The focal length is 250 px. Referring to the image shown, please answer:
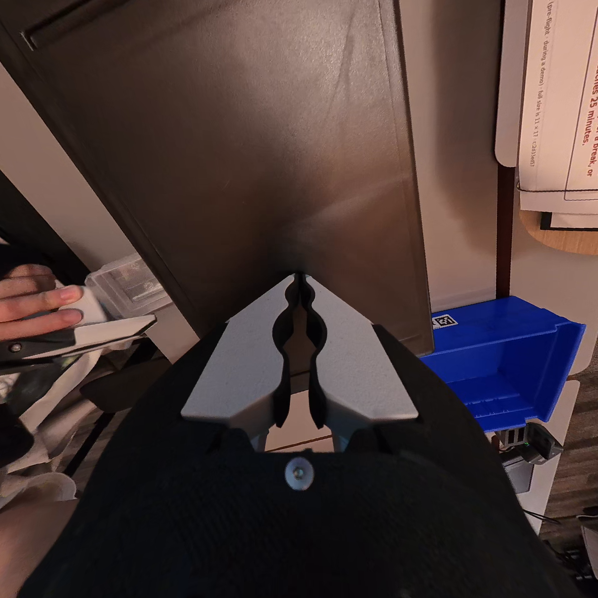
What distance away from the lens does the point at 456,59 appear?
26.8 centimetres

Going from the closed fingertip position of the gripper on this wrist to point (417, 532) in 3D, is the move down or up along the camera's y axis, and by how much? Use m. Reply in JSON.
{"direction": "down", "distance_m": 0.054}

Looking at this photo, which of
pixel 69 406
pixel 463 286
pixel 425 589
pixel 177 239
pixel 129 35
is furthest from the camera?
pixel 69 406

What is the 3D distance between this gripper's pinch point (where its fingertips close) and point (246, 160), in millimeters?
66

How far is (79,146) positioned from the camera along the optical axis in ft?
0.386

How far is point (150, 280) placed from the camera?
274 mm

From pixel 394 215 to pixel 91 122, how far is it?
0.152 metres

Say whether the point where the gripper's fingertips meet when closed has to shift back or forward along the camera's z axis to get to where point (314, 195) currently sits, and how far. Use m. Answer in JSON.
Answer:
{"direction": "back", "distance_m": 0.021}

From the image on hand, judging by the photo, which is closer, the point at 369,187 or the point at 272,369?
the point at 272,369

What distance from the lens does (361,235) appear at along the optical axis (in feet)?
0.471

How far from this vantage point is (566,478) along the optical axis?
2.212 m

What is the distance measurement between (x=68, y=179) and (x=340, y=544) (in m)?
0.446

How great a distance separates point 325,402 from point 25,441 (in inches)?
12.81

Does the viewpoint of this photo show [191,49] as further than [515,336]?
No

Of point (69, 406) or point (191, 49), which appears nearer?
point (191, 49)

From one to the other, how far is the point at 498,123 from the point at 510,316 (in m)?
0.255

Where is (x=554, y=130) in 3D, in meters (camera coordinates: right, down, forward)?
(0.202, -0.133, 0.198)

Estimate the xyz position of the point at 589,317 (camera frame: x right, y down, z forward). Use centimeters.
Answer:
(51.2, 3.3, 44.2)

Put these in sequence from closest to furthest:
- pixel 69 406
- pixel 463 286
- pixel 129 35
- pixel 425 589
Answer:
pixel 425 589 → pixel 129 35 → pixel 463 286 → pixel 69 406

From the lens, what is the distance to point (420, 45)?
0.261 meters

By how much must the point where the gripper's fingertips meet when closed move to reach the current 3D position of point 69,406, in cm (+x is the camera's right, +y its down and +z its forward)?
(-51.8, 25.8, 41.5)

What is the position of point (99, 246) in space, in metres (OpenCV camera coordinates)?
(-0.284, -0.075, 0.358)

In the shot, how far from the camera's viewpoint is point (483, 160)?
316 millimetres

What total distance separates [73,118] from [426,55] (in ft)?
1.092

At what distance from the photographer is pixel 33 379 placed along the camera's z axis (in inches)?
16.11

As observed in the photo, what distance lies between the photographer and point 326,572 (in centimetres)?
3.8

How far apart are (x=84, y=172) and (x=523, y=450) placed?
894mm
